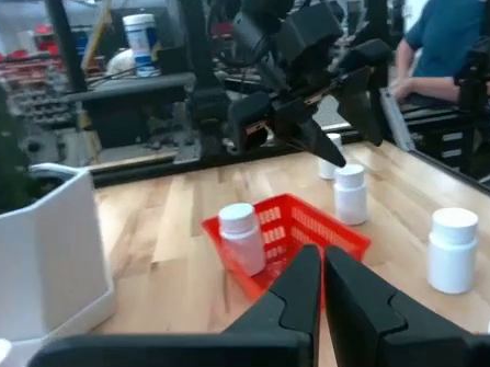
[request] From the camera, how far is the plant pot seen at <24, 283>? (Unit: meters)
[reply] 0.280 m
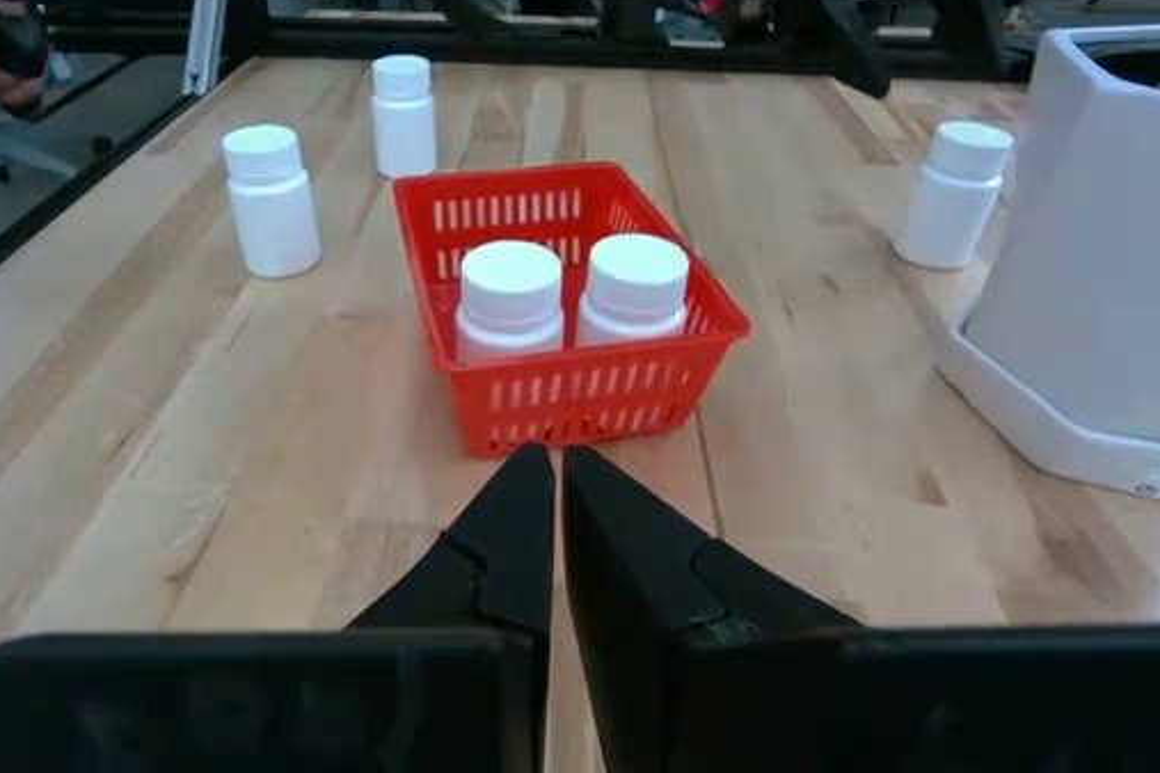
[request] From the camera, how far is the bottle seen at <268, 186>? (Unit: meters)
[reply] 0.363 m
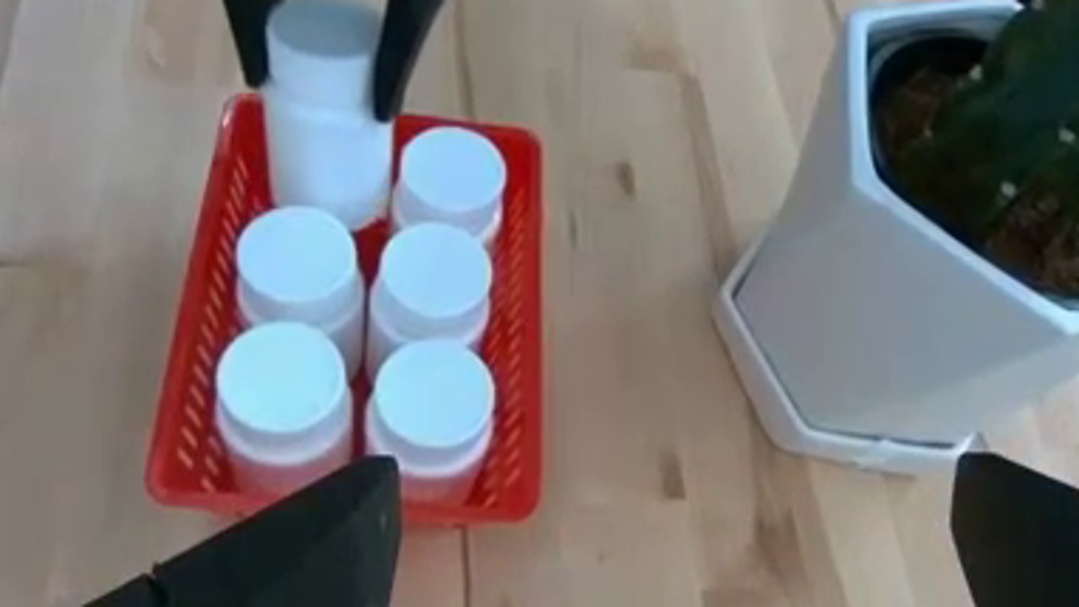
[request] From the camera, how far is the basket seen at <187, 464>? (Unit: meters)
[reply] 0.264 m
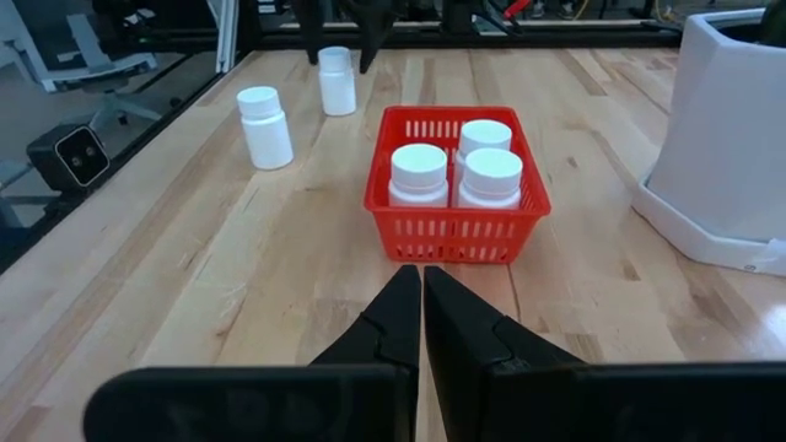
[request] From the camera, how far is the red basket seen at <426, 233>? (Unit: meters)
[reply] 0.260 m
